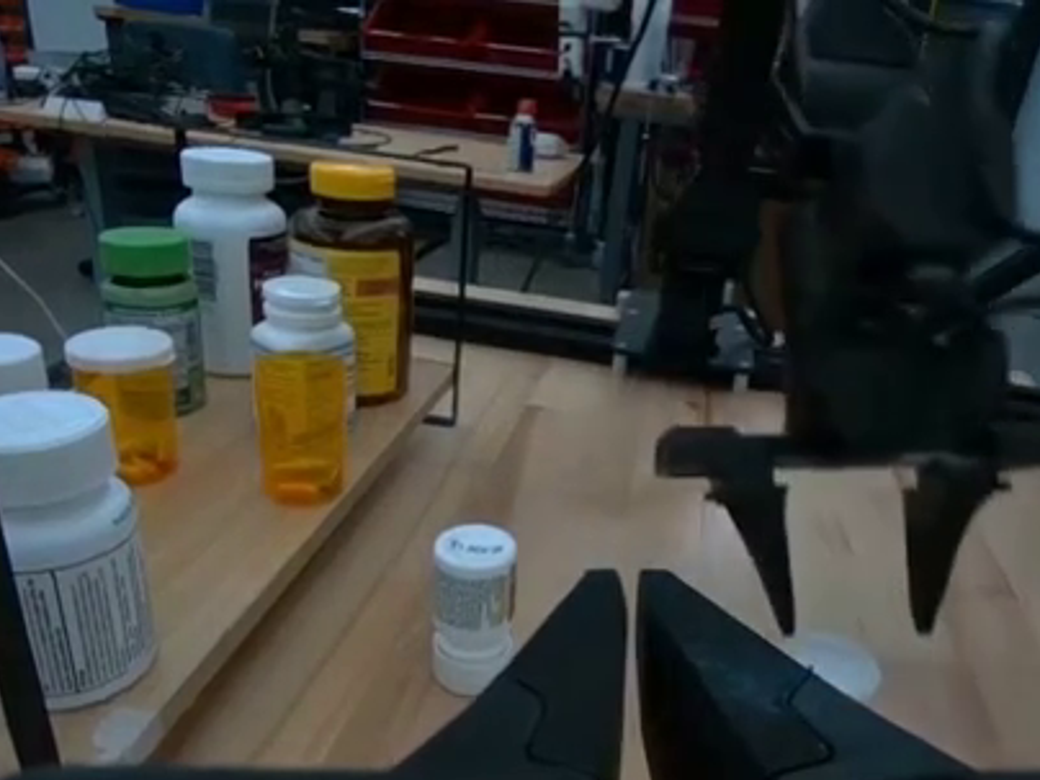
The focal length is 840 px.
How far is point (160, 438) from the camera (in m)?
0.400
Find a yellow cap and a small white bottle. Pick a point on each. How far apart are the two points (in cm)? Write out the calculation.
Yellow cap: at (343, 181), depth: about 45.8 cm
Small white bottle: at (63, 500), depth: about 24.5 cm
Difference across the image: about 17.1 cm
Depth difference = 45.8 - 24.5 = 21.3 cm
Distance = sqrt(difference across the image^2 + depth difference^2) = sqrt(17.1^2 + 21.3^2) = 27.3 cm
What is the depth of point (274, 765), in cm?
31.6
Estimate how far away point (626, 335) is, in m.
0.754
